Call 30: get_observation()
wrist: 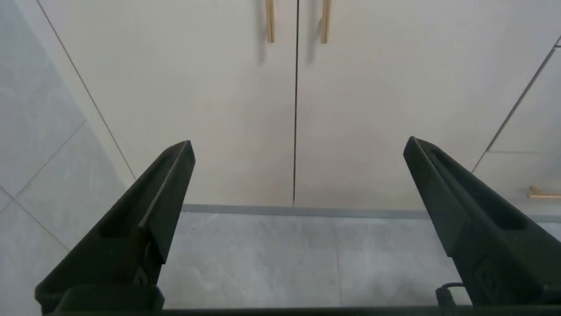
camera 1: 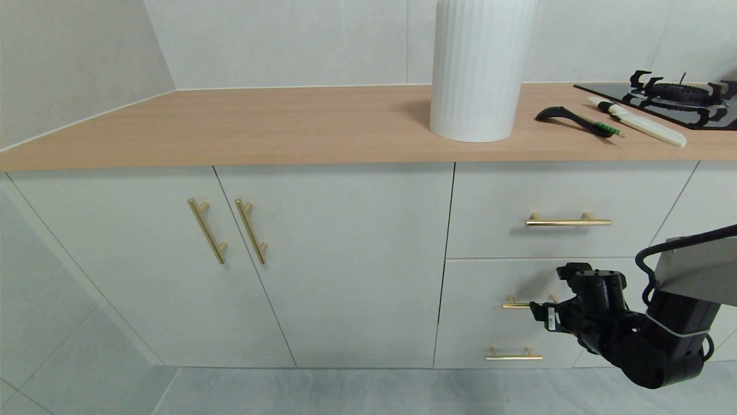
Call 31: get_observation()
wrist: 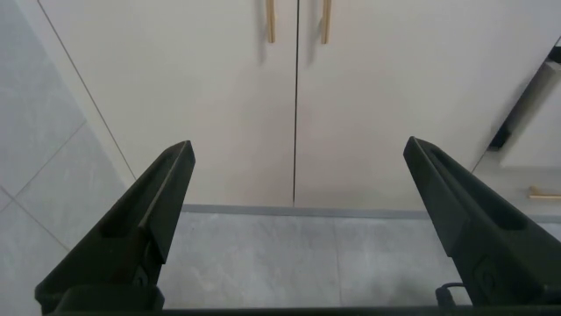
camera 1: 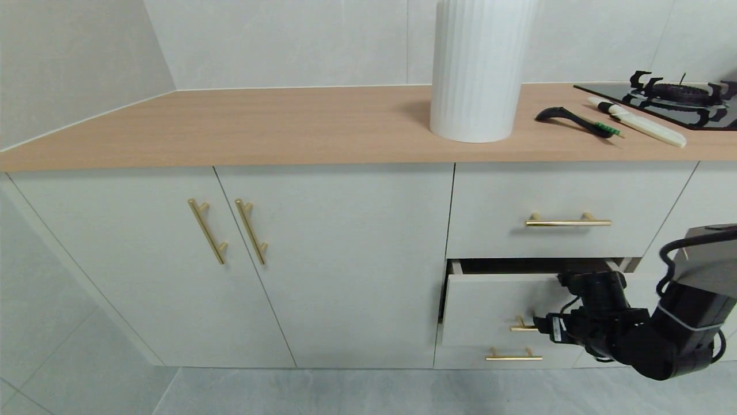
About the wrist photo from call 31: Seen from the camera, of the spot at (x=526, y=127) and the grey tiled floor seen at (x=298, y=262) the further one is the grey tiled floor seen at (x=298, y=262).
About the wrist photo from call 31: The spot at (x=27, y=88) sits forty-six centimetres from the camera.
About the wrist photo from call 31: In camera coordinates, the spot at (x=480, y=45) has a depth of forty-two centimetres.
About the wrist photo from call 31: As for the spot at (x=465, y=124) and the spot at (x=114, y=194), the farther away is the spot at (x=114, y=194).
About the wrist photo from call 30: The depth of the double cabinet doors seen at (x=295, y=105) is fifty-two centimetres.
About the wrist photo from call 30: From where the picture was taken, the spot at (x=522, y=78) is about forty-five centimetres away.
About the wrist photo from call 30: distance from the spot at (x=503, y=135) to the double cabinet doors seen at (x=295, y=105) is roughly forty centimetres
